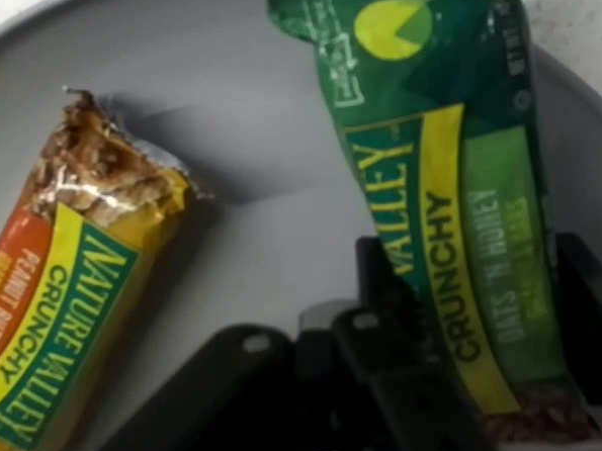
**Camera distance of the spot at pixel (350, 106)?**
13.3 cm.

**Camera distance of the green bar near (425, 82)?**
12.9 cm.

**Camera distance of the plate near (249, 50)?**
19.8 cm.

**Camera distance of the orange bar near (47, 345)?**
19.9 cm.

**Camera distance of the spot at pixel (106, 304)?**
19.4 cm.

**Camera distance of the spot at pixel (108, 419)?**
22.8 cm.

